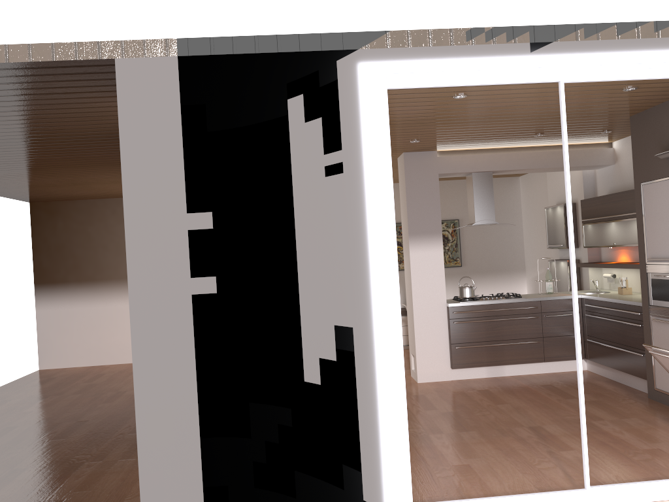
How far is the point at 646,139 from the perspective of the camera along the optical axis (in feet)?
17.5

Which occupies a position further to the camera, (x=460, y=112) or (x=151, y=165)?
(x=460, y=112)

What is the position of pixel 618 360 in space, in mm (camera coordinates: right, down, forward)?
(2989, 1152, 6101)

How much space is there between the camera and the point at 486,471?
3971 millimetres

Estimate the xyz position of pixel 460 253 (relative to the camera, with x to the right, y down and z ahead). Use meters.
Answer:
(2.12, 0.04, 9.79)

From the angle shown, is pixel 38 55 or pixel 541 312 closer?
pixel 38 55

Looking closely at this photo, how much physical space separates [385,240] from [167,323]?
4.28 feet

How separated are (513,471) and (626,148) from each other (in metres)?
4.40

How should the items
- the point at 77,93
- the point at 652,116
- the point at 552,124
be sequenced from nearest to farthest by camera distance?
the point at 77,93 → the point at 652,116 → the point at 552,124

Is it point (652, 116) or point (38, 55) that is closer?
point (38, 55)

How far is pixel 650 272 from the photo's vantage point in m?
5.39

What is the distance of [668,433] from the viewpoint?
4.51 meters

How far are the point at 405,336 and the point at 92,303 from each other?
508 cm

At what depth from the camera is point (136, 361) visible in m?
3.19

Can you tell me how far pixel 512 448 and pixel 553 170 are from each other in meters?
3.95

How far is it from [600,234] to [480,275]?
315 cm

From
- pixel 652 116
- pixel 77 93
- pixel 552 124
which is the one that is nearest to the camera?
pixel 77 93

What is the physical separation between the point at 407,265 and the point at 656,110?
3.02 m

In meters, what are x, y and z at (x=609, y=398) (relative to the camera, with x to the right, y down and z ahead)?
(2.67, 1.43, 5.62)

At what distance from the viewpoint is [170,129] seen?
10.5ft

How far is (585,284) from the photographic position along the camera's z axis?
7.55 metres

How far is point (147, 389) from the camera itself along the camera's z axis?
126 inches

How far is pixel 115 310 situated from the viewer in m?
9.42
